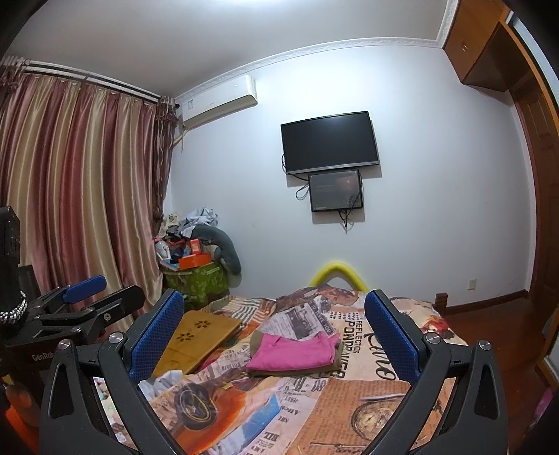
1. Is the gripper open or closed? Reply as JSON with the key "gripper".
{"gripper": "open"}
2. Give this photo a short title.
Gripper over a patterned bedspread
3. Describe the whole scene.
A black gripper with blue pads reaches over a surface covered in a patterned, newspaper-style cloth, with a folded pink cloth lying on it. Behind it is a pale wall with two dark screens, one above the other, and an air conditioner near the ceiling. Striped curtains hang on the left, beside a pile of clothes and other things, and there is dark wood on the right.
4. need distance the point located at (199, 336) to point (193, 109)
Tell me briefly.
I get 2.08m.
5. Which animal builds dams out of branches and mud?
The beaver
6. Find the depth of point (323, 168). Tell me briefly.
It's roughly 1.55m from the lens.
